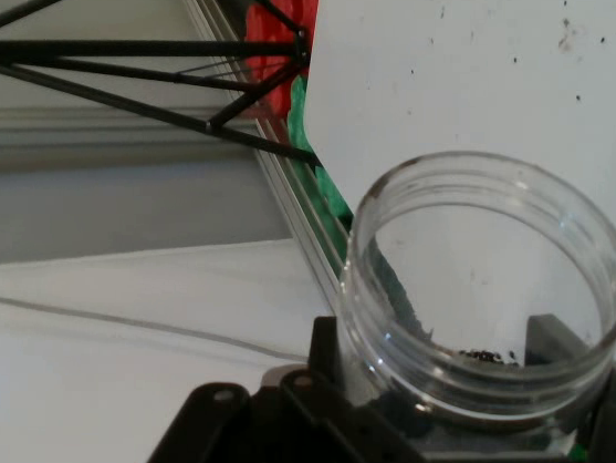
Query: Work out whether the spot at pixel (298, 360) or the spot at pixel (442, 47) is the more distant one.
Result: The spot at pixel (298, 360).
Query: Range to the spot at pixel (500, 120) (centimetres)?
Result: Around 47.5 cm.
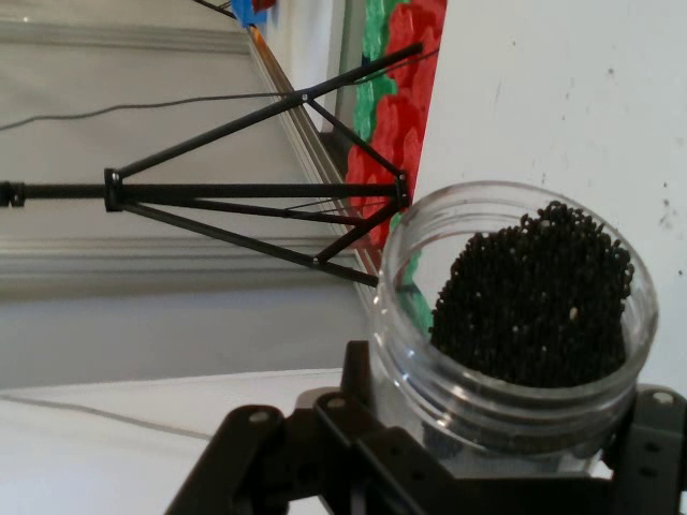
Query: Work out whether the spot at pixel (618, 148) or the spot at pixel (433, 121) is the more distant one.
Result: The spot at pixel (433, 121).
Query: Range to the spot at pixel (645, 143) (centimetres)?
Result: Around 44.6 cm.
